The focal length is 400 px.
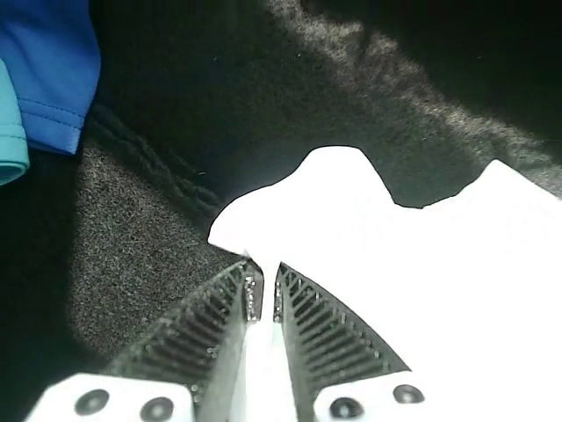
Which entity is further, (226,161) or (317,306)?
(226,161)

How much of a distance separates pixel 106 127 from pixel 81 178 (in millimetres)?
30

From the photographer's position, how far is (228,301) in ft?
0.379

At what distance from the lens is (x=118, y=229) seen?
208mm

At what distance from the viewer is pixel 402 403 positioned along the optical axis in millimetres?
74

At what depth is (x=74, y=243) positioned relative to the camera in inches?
8.31

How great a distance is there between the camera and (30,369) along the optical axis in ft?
0.692

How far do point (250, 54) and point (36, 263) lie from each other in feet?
0.516

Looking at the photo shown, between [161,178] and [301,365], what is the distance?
142 millimetres

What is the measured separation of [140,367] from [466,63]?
0.624 feet

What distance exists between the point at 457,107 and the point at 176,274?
6.34 inches

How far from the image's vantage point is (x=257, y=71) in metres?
0.202

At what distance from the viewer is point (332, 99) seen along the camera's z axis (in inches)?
7.81

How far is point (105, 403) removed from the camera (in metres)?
0.072

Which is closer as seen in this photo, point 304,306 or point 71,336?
point 304,306

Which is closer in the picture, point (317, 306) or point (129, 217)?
point (317, 306)

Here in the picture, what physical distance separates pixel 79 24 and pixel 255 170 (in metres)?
0.109

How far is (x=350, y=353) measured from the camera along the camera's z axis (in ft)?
0.302

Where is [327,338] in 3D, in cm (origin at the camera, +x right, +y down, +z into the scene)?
(1.2, 3.3, 9.9)

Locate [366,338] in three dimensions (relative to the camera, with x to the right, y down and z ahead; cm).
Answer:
(2.2, 3.2, 9.7)

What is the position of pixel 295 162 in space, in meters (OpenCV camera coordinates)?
(0.009, -0.022, 0.200)
